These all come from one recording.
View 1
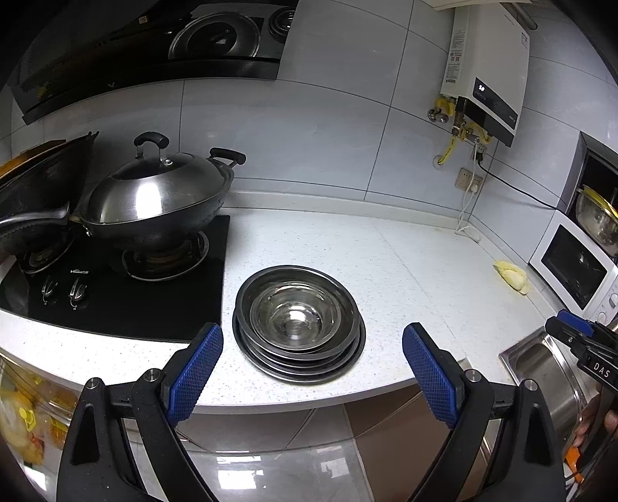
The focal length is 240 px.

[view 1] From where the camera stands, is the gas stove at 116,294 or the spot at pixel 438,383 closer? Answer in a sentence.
Pretty sure it's the spot at pixel 438,383.
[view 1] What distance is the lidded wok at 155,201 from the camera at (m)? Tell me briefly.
Somewhere near 0.281 m.
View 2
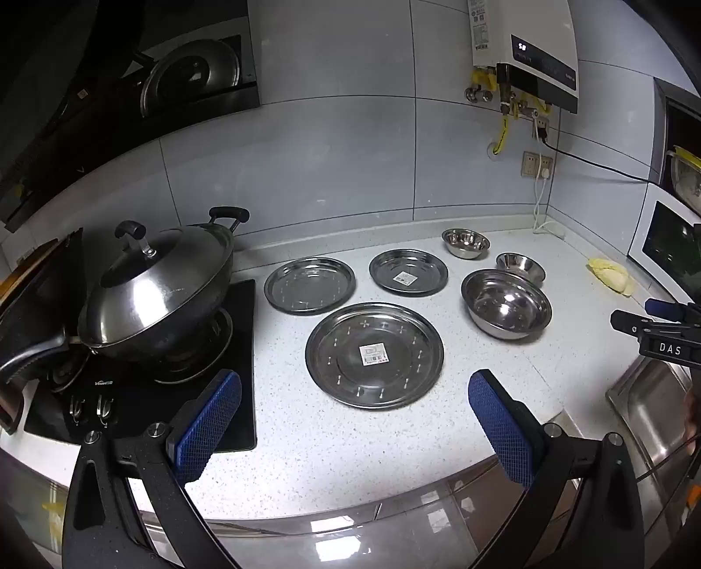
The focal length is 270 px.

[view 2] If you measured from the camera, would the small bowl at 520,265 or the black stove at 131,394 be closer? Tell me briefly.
Closer: the black stove
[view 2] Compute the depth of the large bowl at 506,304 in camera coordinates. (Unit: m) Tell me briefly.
About 0.483 m from the camera.
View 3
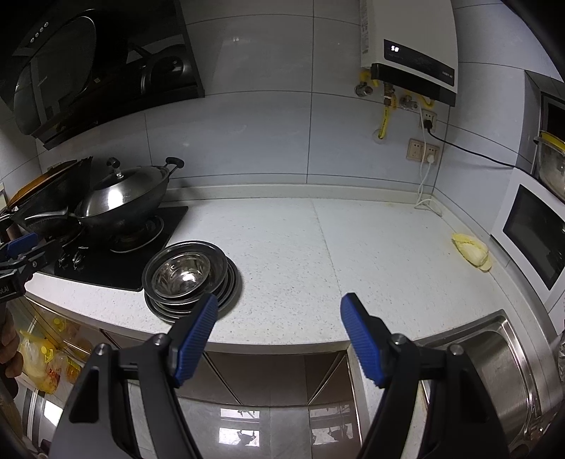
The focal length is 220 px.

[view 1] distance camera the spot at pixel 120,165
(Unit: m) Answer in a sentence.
I'd say 0.496 m.
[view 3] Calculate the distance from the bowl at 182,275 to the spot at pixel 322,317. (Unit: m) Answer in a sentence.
My estimate is 0.299 m.
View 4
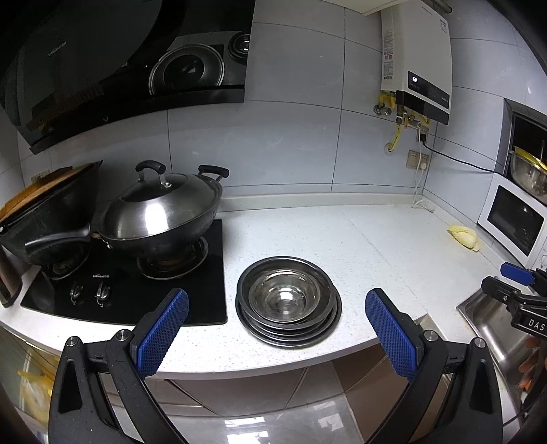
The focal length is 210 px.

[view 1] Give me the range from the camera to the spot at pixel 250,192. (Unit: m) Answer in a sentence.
The spot at pixel 250,192 sits about 0.660 m away.
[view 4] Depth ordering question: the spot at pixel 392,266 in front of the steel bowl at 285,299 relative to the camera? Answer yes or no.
no
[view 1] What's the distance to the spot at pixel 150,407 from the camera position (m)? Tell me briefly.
Around 0.052 m.
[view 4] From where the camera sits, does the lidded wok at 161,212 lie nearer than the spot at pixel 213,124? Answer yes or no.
yes
